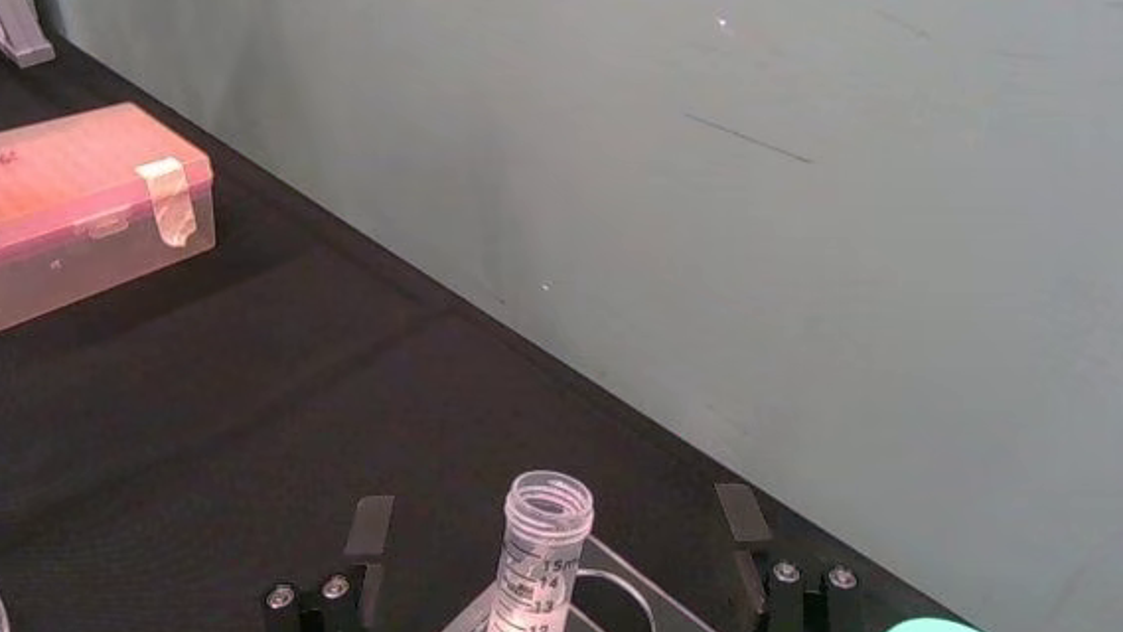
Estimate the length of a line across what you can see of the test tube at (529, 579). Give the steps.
Actual span ~ 1.6 cm
Edge pixels: (497, 574), (573, 586)
Span in pixels = sqrt((573 - 497)**2 + (586 - 574)**2) = 77 px
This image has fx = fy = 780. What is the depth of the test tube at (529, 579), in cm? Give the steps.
Depth = focal length * actual span / span in pixels = 780 * 1.6 / 77 = 16.2 cm
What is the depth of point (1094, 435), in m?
0.558
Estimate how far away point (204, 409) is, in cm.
33.1
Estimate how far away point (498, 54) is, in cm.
78.4
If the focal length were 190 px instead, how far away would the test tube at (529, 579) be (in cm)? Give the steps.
Depth = focal length * actual span / span in pixels = 190 * 1.6 / 77 = 3.9 cm
